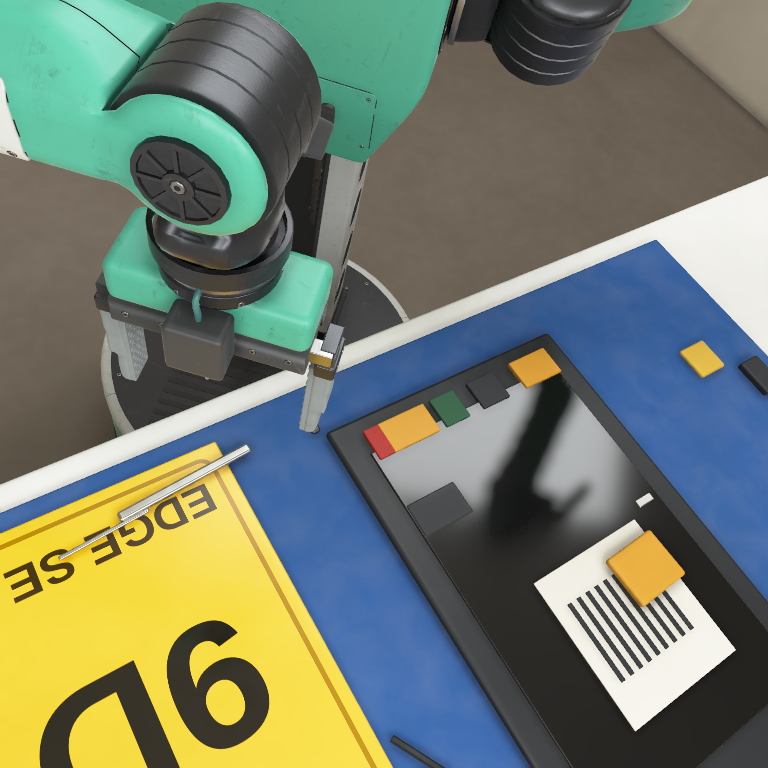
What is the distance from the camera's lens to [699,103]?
2.496 metres

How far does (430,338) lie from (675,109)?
2.089 m

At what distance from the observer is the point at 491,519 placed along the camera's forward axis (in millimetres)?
680

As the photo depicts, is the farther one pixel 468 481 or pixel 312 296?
pixel 468 481

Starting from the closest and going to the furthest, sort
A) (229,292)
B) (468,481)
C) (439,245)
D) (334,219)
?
(229,292) < (468,481) < (334,219) < (439,245)

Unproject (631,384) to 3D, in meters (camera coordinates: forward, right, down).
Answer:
(0.813, 0.277, 0.001)

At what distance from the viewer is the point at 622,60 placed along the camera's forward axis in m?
2.554

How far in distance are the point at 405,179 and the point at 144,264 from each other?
5.735ft

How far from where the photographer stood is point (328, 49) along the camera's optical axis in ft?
2.120

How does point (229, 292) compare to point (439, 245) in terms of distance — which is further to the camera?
point (439, 245)

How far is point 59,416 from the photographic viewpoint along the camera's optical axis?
1471mm

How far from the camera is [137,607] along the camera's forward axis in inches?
23.29

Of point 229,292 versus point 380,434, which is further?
point 380,434

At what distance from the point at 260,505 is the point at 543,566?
10.38 inches

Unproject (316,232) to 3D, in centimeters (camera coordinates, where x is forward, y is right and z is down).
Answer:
(113.2, -10.5, -23.6)

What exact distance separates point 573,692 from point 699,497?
260 millimetres

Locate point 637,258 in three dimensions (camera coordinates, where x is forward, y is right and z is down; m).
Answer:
(0.925, 0.322, -0.160)

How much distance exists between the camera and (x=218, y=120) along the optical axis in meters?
0.261

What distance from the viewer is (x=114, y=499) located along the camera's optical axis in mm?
636

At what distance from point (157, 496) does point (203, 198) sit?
1.354 feet

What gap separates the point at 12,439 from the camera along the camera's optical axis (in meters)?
1.428

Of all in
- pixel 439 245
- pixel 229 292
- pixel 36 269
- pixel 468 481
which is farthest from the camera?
pixel 439 245

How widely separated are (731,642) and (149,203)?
62.6 centimetres
